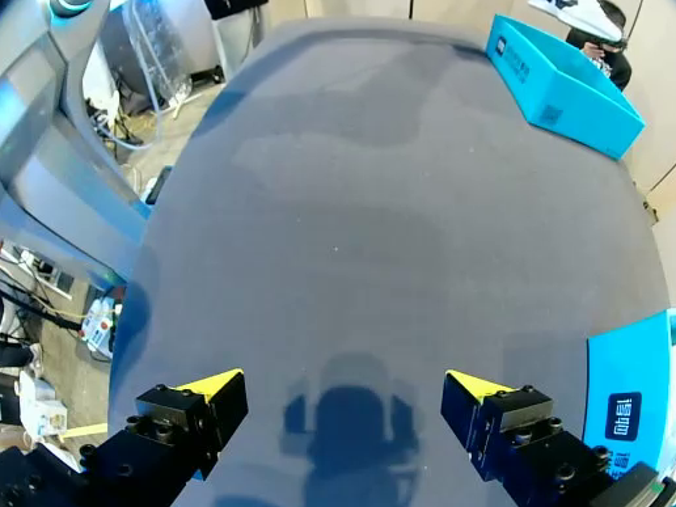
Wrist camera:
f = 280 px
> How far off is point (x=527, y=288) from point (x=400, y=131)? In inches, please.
~11.4 in
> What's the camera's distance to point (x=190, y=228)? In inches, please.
~13.6 in
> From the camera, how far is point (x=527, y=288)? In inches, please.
~10.9 in
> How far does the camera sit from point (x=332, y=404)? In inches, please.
~9.6 in
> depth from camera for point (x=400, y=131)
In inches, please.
~15.4 in
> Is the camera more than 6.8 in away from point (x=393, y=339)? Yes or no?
yes
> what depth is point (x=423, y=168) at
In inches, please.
~14.1 in
